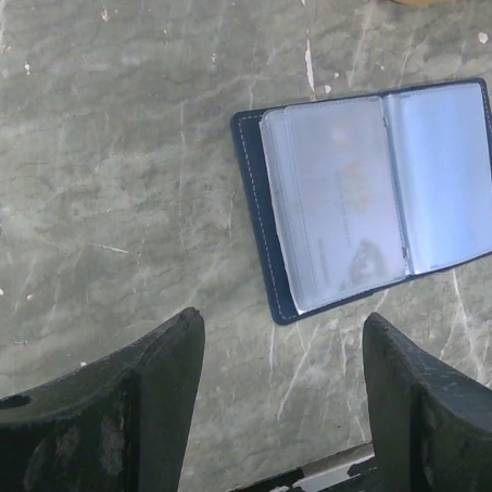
[INFO] lateral correction for the card holder at <378, 171>: right
[INFO] the card holder at <378, 171> forward distance from tips along the approach axis: 10.8 cm
